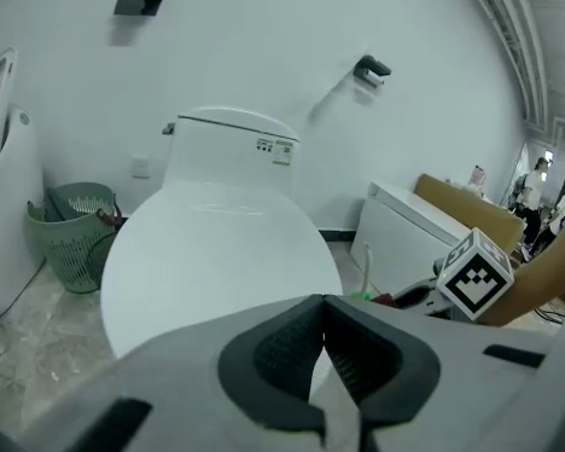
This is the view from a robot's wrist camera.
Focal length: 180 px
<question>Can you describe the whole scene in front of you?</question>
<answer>A white toilet with a closed lid stands against a plain white wall, with a green perforated basket to its left. To the right are a white box-like unit, a brown panel and another gripping device with a black-and-white marker cube, with someone standing in the background. My own dark gripper fingers are at the bottom of the view.</answer>
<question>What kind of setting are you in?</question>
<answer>A mock bathroom in a larger indoor space</answer>
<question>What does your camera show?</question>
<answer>My gripper is in front of a white toilet with its lid closed, with a green basket on one side and a white box-like unit on the other.</answer>
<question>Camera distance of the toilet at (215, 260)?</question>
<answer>0.255 m</answer>
